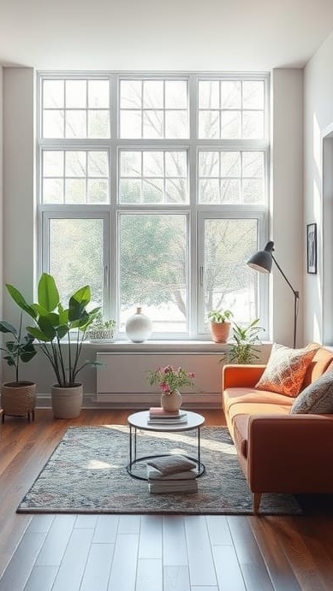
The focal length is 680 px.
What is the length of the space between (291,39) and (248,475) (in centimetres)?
390

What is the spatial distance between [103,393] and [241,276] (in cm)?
186

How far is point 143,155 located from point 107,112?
1.92ft

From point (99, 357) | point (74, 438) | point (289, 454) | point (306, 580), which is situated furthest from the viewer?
point (99, 357)

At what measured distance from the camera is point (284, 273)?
690 centimetres

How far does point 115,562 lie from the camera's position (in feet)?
10.9

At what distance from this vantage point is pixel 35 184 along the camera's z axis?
7029mm

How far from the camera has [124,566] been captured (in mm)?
3263

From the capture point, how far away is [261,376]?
5.76 meters

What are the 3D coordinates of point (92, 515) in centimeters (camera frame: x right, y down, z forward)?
(-42, 124, 393)

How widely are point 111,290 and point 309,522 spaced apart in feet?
12.3

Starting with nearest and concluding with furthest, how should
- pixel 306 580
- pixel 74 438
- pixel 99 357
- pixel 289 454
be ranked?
pixel 306 580 → pixel 289 454 → pixel 74 438 → pixel 99 357

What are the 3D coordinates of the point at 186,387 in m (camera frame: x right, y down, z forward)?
(0.19, 0.91, 6.81)

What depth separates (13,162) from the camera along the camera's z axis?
689 centimetres

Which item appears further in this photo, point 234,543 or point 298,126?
point 298,126

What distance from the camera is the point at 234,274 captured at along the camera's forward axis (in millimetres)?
7144

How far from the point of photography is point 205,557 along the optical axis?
338cm

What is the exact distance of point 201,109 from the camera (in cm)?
710

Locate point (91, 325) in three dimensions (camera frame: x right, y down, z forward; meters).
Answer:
(-0.75, 0.30, 6.88)

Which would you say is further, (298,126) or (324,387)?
(298,126)

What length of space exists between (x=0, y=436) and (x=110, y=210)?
2.56 metres

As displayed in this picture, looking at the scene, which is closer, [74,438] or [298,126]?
[74,438]

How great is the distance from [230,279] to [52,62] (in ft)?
9.29
